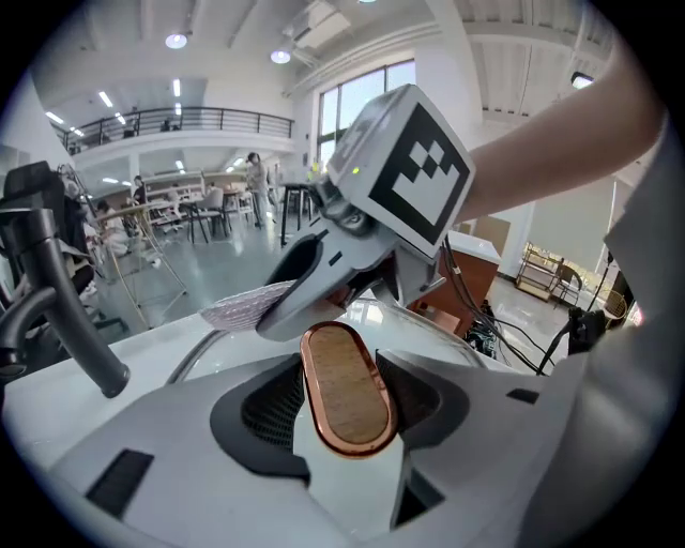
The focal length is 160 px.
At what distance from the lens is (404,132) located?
6.1 cm

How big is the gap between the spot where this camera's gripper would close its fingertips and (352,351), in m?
0.048

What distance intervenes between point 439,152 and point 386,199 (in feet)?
0.157

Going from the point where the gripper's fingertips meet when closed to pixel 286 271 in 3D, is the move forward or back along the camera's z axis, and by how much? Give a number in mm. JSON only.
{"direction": "forward", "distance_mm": 38}

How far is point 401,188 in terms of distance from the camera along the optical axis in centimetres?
7.2

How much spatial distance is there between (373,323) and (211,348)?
0.192 meters

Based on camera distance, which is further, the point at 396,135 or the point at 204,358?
the point at 204,358

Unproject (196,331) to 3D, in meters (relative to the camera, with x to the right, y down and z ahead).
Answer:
(-0.166, 0.070, 0.146)

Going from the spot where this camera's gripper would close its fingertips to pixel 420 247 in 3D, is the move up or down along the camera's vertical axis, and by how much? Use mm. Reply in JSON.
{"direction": "up", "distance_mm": 68}

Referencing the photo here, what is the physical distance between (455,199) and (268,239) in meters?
2.397

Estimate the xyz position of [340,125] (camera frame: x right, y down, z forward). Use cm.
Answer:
(8.9, -404.7, 356.8)

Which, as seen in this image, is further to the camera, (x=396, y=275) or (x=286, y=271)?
(x=286, y=271)

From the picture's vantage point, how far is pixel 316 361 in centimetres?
6.0

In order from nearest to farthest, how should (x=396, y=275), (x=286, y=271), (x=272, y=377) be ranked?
(x=272, y=377), (x=396, y=275), (x=286, y=271)

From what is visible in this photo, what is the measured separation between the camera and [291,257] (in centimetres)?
14.6

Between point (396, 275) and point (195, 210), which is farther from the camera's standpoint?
point (195, 210)

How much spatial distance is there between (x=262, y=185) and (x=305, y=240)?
3.187m

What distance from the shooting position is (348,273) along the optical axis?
102mm

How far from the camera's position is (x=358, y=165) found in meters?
0.070

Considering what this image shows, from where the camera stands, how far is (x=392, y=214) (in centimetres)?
7.6

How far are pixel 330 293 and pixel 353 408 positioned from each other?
71mm

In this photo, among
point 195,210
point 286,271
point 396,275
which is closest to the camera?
point 396,275

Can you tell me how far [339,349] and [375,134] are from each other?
0.343 feet

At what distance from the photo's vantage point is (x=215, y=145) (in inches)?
122.78

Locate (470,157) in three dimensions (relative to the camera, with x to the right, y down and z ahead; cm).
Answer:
(9.2, -7.9, 7.9)

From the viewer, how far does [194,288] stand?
1015 millimetres

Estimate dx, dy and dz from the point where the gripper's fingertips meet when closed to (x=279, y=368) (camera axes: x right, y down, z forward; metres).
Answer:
(-0.030, -0.017, -0.057)
